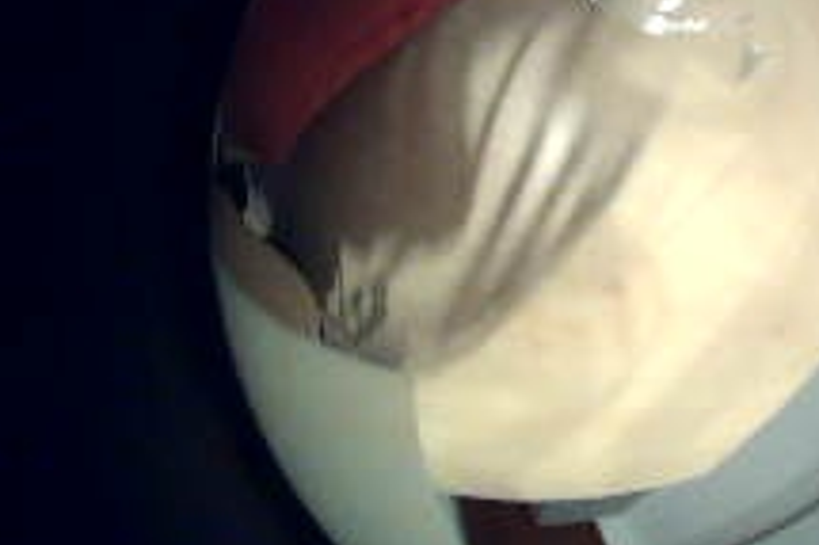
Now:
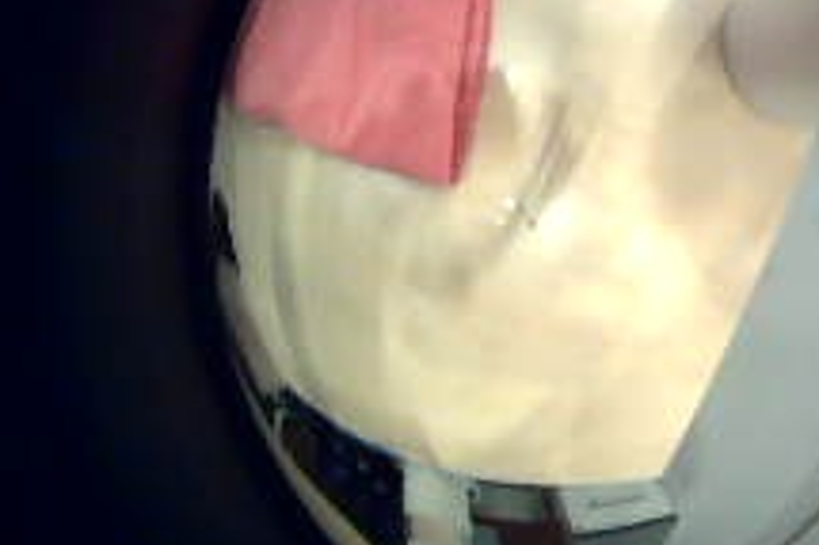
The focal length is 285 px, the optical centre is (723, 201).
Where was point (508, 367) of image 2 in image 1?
[571, 372]
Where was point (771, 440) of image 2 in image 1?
[780, 420]
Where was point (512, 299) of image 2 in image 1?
[633, 231]
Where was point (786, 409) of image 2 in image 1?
[805, 391]
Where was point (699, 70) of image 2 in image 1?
out of view
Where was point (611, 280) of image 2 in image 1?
[812, 218]
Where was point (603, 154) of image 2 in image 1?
out of view
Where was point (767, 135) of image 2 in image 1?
out of view
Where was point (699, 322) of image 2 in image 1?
out of view
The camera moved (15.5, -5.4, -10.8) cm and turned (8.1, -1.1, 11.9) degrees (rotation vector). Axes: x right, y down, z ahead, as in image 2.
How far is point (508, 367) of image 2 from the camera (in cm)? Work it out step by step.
In image 1: (571, 372)
Lens distortion: too large to triangulate
Depth ≈ 20.3 cm
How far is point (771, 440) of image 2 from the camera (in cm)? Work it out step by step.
In image 1: (780, 420)
Lens distortion: too large to triangulate
Depth ≈ 65.8 cm
